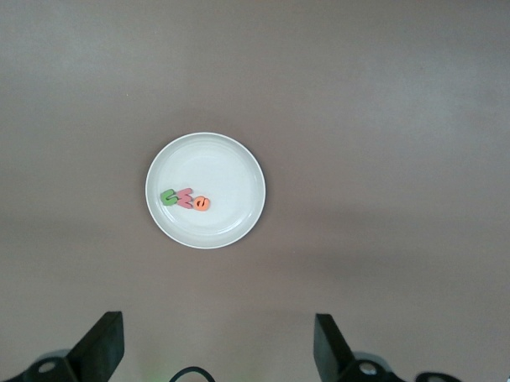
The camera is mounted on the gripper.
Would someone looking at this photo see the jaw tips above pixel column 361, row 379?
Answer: yes
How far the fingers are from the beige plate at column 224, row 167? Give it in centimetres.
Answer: 40.6 cm
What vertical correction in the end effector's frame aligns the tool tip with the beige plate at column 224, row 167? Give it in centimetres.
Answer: up 7.4 cm
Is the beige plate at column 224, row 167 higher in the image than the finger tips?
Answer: yes
